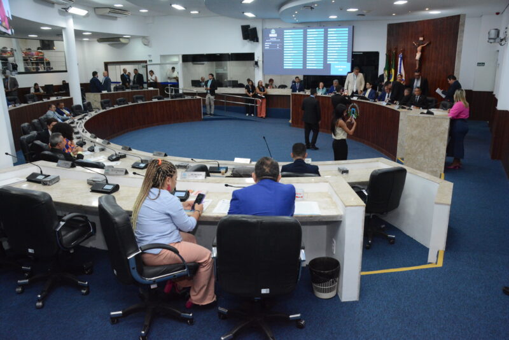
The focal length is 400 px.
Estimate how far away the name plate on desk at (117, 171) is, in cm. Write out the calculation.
Edge pixels: (104, 172), (128, 172)
Real size ≈ 23.0 cm
Apparent size = 128 - 104 = 24 px
Depth = focal length * real size / apparent size = 400 * 23.0 / 24 = 383.3 cm
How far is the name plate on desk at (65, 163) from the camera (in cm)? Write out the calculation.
Edge pixels: (56, 163), (72, 165)
Real size ≈ 15.7 cm
Apparent size = sqrt((72 - 56)^2 + (165 - 163)^2) = 16 px
Depth = focal length * real size / apparent size = 400 * 15.7 / 16 = 392.5 cm
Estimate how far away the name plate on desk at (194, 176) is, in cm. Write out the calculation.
Edge pixels: (180, 175), (205, 175)
Real size ≈ 22.5 cm
Apparent size = 205 - 180 = 25 px
Depth = focal length * real size / apparent size = 400 * 22.5 / 25 = 360.0 cm
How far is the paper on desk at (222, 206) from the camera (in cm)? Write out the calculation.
Edge pixels: (212, 210), (228, 210)
Real size ≈ 12.0 cm
Apparent size = 228 - 212 = 16 px
Depth = focal length * real size / apparent size = 400 * 12.0 / 16 = 300.0 cm
